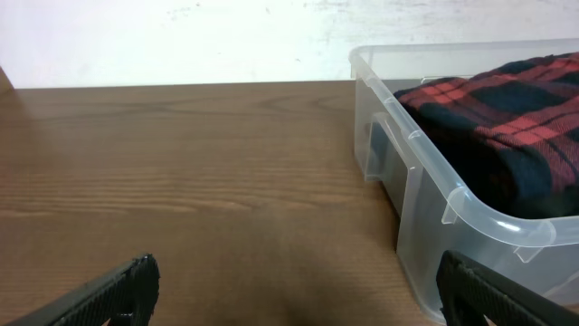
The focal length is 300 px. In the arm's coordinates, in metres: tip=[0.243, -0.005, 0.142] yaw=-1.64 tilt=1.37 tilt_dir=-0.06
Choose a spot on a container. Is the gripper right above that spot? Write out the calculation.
Container: at (527, 248)
Spot straight below the gripper: below the image
Offset right in the image ~ 0.125 m
Offset up in the image ~ 0.041 m
Image right, in the arm's axes = (cos(yaw), sin(yaw)) = (cos(-1.64), sin(-1.64)) = (-0.069, -0.998)
Image up, in the arm's axes = (-sin(yaw), cos(yaw)) = (0.998, -0.069)
Move = offset right * image right + offset up * image up = 0.125 * (-0.069, -0.998) + 0.041 * (0.998, -0.069) = (0.032, -0.128) m
Goal = tip + move = (0.243, -0.005) + (0.032, -0.128) = (0.275, -0.133) m
Length of the move = sqrt(0.032**2 + (-0.128)**2) = 0.132 m
Lined up (within 0.02 m)? 0.132 >= 0.02, so no
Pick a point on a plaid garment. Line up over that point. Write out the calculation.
Plaid garment: at (498, 118)
Spot straight below the gripper: below the image
Offset right in the image ~ 0.151 m
Offset up in the image ~ 0.136 m
Image right, in the arm's axes = (cos(yaw), sin(yaw)) = (cos(-1.64), sin(-1.64)) = (-0.069, -0.998)
Image up, in the arm's axes = (-sin(yaw), cos(yaw)) = (0.998, -0.069)
Move = offset right * image right + offset up * image up = 0.151 * (-0.069, -0.998) + 0.136 * (0.998, -0.069) = (0.125, -0.160) m
Goal = tip + move = (0.243, -0.005) + (0.125, -0.160) = (0.368, -0.165) m
Length of the move = sqrt(0.125**2 + (-0.160)**2) = 0.203 m
Lined up before moving (within 0.02 m)? 0.203 >= 0.02, so no
